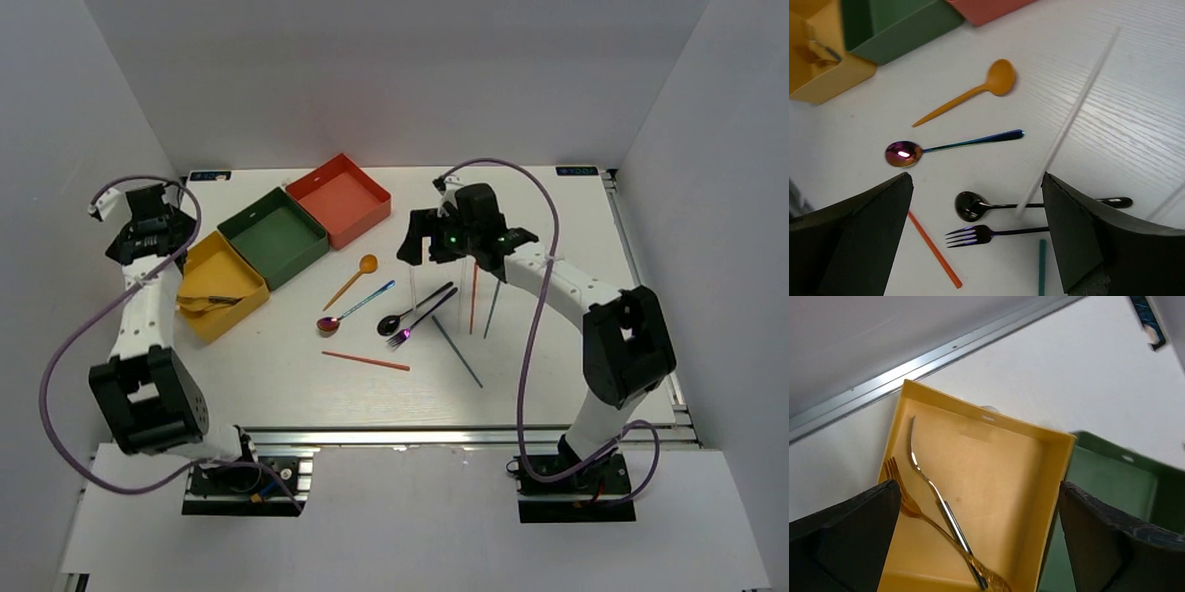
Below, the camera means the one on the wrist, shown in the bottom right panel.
The estimated depth of the spot at pixel (1034, 420) from the camera is 0.364 m.
In camera coordinates, the shallow yellow square box at (994, 475) has a depth of 0.344 m.
The camera depth at the gold fork at (917, 512) is 0.315 m.
The depth of the silver utensil at (953, 523) is 0.321 m.
The 3D distance between the spot at pixel (1028, 298) and the gold fork at (917, 512) comes to 0.308 m.
